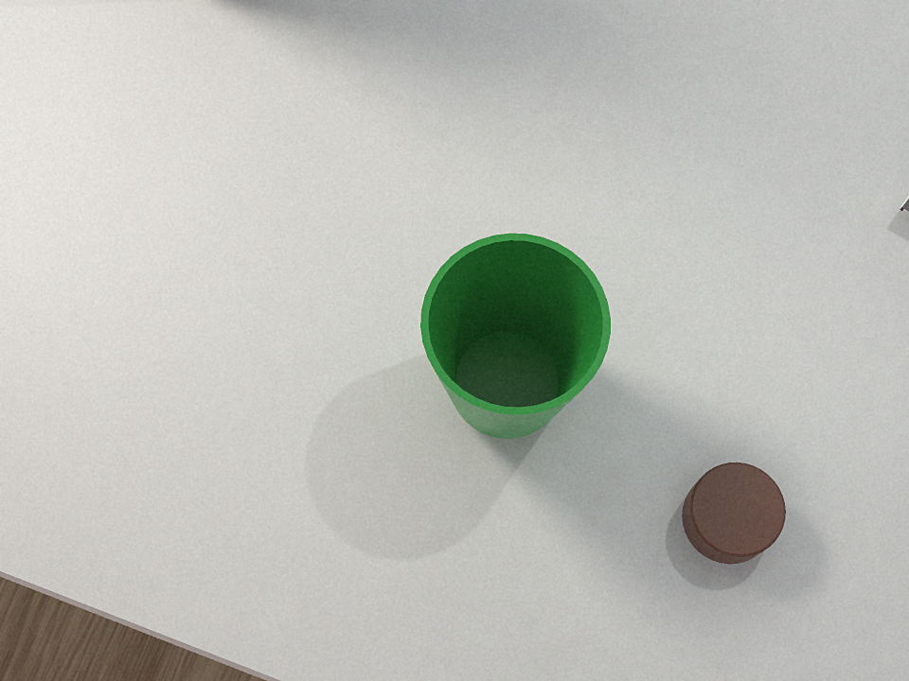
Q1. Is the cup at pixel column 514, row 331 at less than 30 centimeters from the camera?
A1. No

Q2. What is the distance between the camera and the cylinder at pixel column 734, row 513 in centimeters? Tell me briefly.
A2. About 60.1 centimeters.

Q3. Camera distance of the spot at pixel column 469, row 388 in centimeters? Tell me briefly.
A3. 63.6 centimeters or so.

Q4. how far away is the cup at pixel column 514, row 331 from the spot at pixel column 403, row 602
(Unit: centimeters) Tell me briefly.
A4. 12.8 centimeters or so.

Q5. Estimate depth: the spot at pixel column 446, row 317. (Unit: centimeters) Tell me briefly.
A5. Around 58.9 centimeters.

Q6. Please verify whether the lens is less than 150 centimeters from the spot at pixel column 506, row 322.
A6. Yes

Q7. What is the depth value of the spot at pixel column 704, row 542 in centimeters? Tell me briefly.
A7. Approximately 59.9 centimeters.

